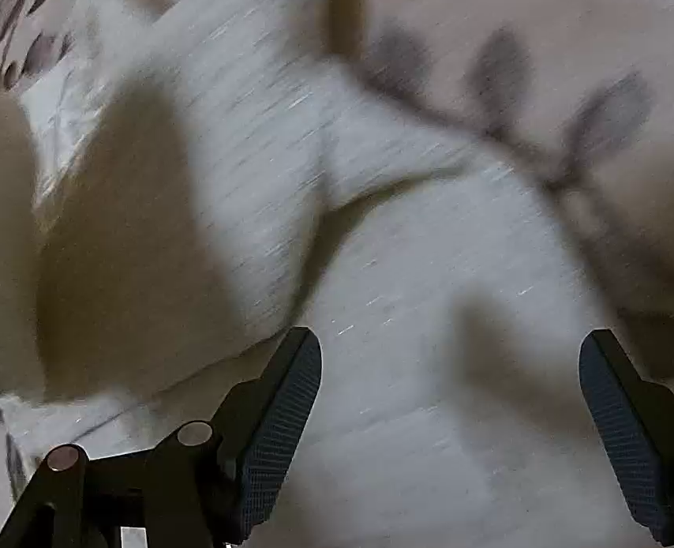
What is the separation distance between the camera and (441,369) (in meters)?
0.229

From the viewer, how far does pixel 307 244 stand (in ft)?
0.799

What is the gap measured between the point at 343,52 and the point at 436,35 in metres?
0.055

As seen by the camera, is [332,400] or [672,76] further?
[332,400]

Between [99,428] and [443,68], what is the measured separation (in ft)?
1.268

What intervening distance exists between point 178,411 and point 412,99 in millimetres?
247

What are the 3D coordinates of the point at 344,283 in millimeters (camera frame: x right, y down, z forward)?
(4, 5, 249)

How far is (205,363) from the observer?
11.13 inches

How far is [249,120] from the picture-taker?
9.59 inches

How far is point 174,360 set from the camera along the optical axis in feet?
0.954

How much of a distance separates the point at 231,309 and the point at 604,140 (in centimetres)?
20.9

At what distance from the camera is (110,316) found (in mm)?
310

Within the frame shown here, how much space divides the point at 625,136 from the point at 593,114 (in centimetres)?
1.8

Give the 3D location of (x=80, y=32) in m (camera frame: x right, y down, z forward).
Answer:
(-0.219, -0.177, 0.314)

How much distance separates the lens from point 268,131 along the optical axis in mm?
238

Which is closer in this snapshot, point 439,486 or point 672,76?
point 672,76

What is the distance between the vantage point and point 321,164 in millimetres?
226

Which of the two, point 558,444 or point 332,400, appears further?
point 332,400

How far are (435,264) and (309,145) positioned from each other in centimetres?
8.3

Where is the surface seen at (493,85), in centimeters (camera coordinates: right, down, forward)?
(7.3, -9.0, 20.9)

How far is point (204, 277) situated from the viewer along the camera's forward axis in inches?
10.55
